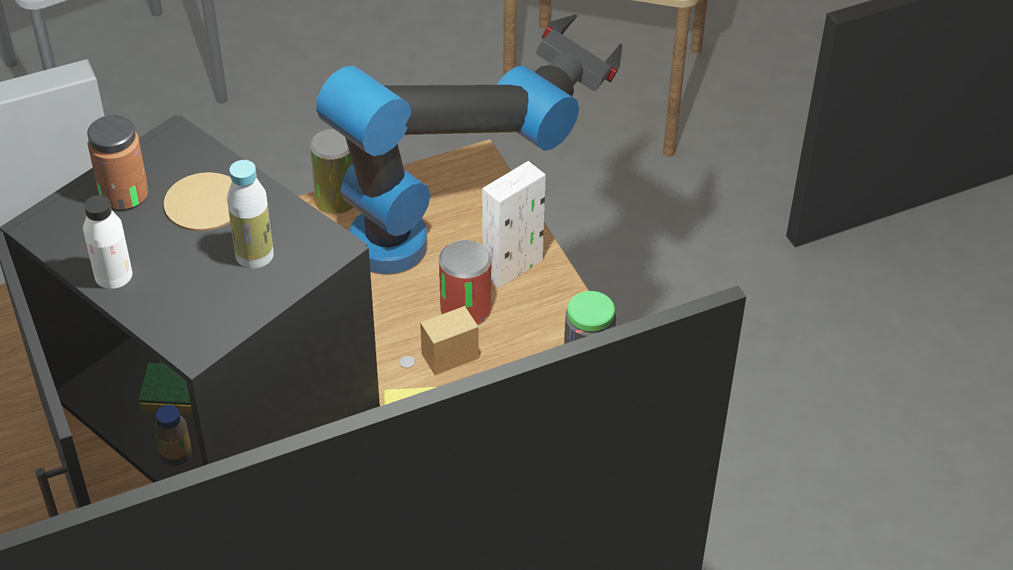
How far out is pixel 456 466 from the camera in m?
2.070

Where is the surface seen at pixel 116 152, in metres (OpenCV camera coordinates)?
(-0.476, -0.161, 2.132)

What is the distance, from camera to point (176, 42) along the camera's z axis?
4.276m

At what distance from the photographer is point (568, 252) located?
12.482 feet

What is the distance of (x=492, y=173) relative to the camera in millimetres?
2731

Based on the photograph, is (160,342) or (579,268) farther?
(579,268)

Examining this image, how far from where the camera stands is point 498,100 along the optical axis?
8.088 ft

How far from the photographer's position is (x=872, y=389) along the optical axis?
3.551 meters

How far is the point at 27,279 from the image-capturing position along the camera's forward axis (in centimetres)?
224.8

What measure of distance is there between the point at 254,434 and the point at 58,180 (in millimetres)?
1801

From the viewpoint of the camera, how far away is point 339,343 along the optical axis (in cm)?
222.5

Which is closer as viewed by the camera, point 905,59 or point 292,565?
point 292,565

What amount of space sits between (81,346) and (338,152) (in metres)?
0.473

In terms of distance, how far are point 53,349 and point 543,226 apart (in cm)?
71.3

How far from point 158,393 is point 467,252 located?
0.468 m

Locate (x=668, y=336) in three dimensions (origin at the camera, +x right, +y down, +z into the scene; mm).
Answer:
(193, 61, 2069)

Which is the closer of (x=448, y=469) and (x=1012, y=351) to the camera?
(x=448, y=469)
